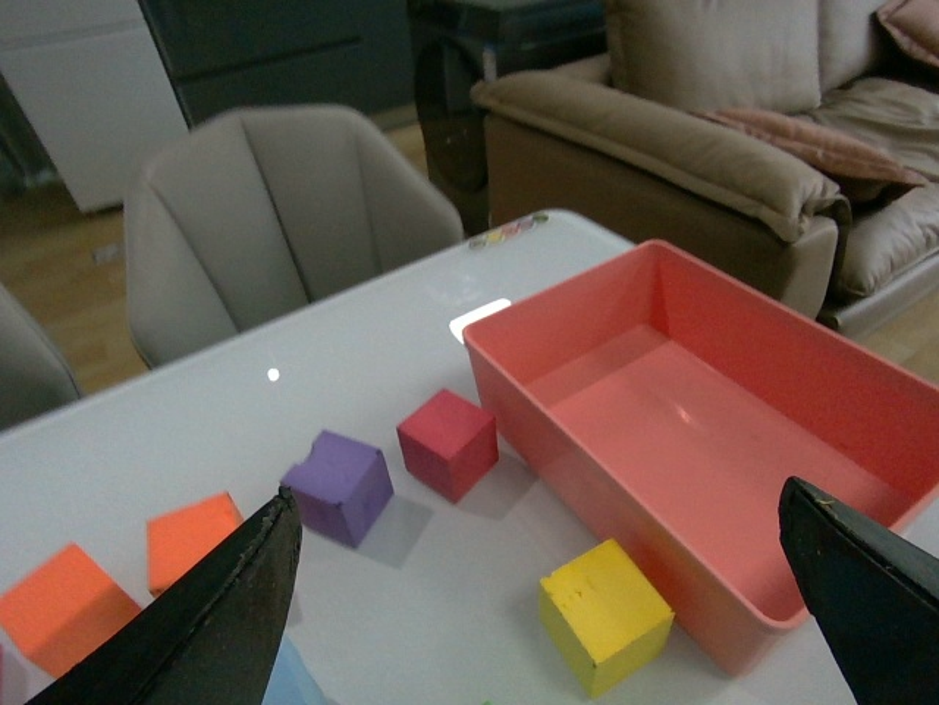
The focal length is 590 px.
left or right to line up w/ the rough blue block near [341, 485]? left
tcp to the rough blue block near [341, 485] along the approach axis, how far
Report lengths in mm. 261
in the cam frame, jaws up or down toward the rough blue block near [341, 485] down
